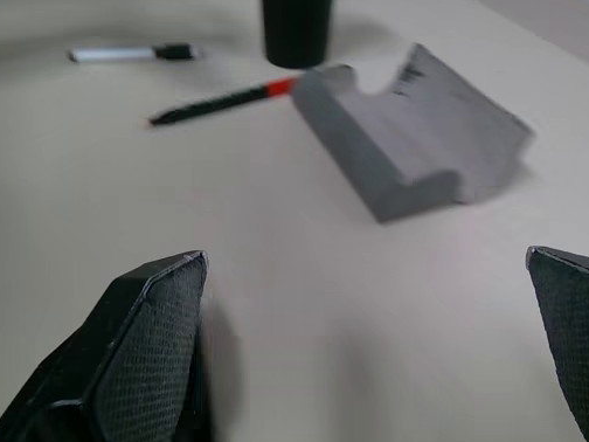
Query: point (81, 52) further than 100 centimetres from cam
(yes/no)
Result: No
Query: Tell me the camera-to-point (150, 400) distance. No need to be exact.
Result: Close to 7 centimetres.
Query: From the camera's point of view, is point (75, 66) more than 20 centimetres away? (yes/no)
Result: Yes
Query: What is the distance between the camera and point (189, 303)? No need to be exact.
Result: Roughly 9 centimetres.
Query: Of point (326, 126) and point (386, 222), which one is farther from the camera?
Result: Point (326, 126), by depth.
